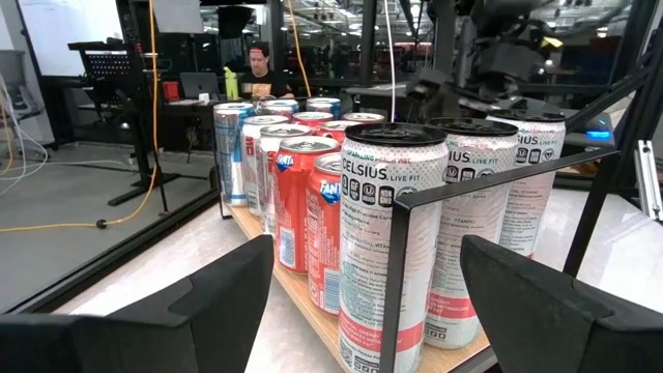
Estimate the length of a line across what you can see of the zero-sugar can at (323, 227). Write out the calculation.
True size ≈ 12.2 cm
Endpoints: (323, 155), (323, 310)
Size in pixels = 310 - 155 = 155 px
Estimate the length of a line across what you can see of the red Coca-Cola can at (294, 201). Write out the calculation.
True size ≈ 12.7 cm
Endpoints: (279, 261), (311, 136)
Size in pixels = √((311 - 279)² + (261 - 136)²) = 129 px
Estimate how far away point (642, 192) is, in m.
0.582
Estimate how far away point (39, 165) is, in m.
3.292
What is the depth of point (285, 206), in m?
0.293
